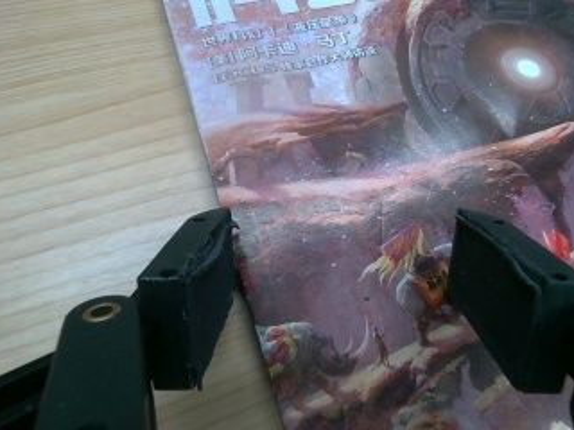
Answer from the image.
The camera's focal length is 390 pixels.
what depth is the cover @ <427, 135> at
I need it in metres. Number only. 0.122
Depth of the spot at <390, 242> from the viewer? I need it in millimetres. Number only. 101
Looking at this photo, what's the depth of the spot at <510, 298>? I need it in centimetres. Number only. 7.1
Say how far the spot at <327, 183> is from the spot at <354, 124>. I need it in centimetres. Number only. 2.5
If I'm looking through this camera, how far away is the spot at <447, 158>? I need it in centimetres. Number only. 11.7
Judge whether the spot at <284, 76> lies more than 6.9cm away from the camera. Yes.
